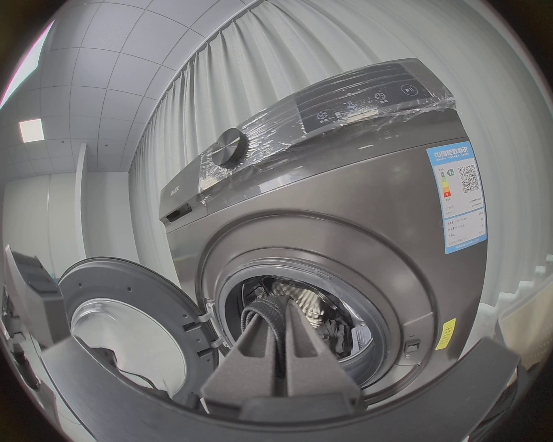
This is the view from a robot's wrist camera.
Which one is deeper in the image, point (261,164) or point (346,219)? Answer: Point (261,164) is deeper.
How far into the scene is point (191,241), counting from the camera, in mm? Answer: 279mm from the camera.
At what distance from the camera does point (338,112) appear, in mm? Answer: About 130mm from the camera.
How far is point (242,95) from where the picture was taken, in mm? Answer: I'd say 809mm.
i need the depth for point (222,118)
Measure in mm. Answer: Looks like 899mm.
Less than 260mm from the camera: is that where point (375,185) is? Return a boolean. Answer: True
